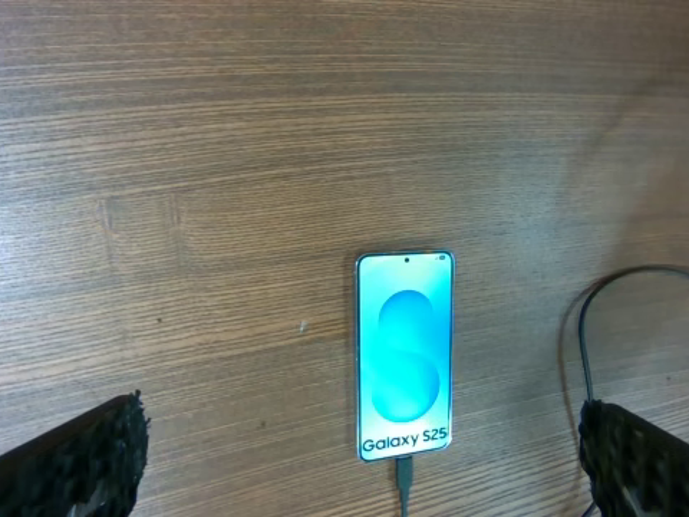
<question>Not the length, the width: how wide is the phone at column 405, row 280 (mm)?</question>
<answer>Maybe 67 mm.</answer>
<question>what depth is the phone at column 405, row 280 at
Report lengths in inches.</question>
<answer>The camera is 12.3 in from the phone at column 405, row 280.</answer>
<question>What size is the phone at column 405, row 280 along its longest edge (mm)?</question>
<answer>It's 143 mm long.</answer>
